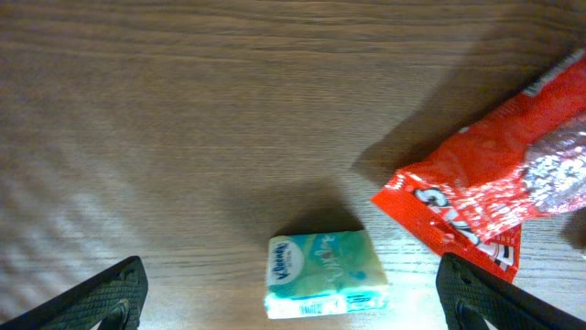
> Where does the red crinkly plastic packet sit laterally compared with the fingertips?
Should be 11.4 cm to the right.
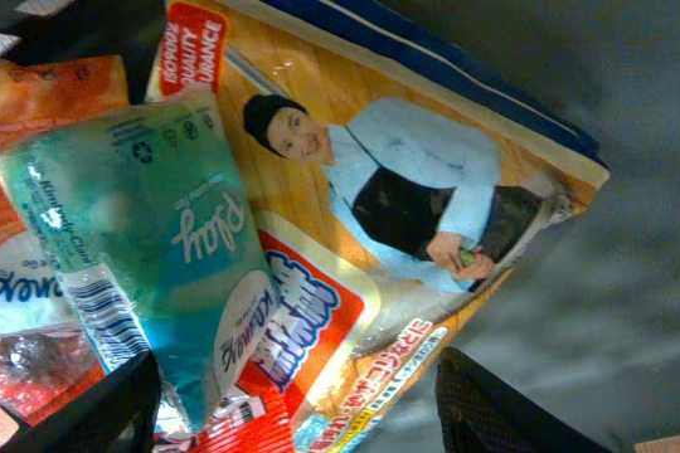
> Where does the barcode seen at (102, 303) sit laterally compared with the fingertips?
Should be 4.1 cm to the left.
